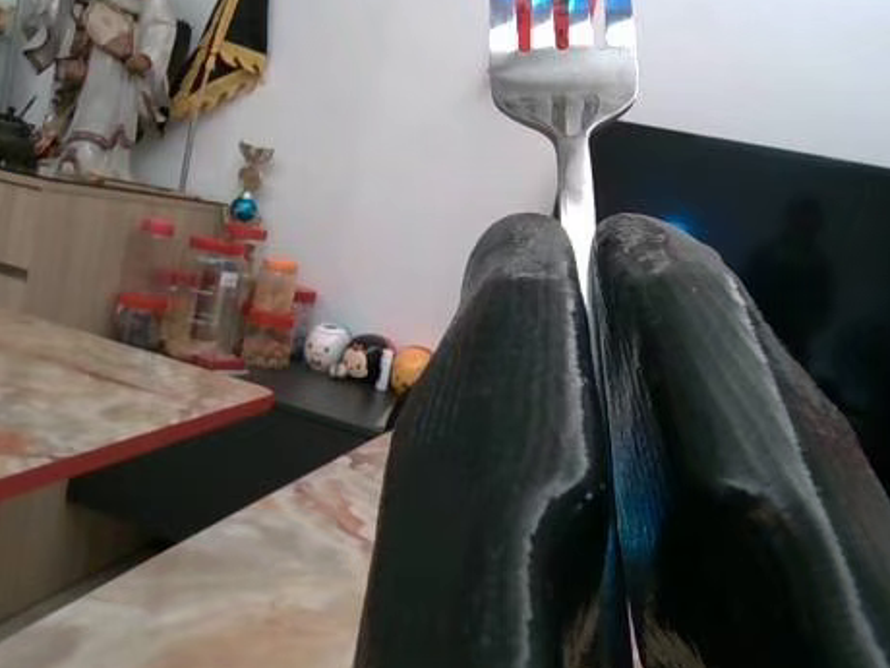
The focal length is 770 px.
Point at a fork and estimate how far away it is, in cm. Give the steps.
Pixel: (562, 93)
Opposite edges: (490, 70), (637, 70)
Span in the image = 637 − 490 = 147 px
Actual span ≈ 2.3 cm
Depth = focal length × actual span / span in the image = 770 × 2.3 / 147 = 12.0 cm
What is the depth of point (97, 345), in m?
0.952
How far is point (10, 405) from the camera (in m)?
0.677
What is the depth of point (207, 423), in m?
0.823
